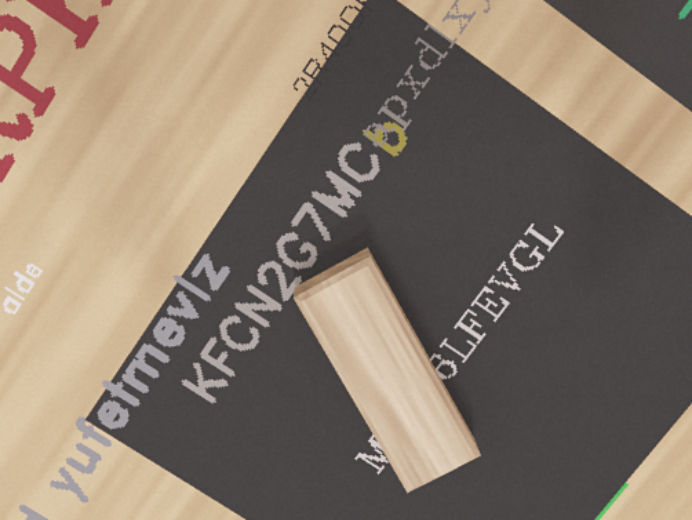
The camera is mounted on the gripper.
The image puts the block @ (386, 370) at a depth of 0.188 metres.
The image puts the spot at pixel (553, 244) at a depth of 0.195 metres.
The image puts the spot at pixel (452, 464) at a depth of 0.193 metres.
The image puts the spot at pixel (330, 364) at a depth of 0.199 metres.
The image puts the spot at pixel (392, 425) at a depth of 0.191 metres.
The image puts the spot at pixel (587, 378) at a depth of 0.202 metres.
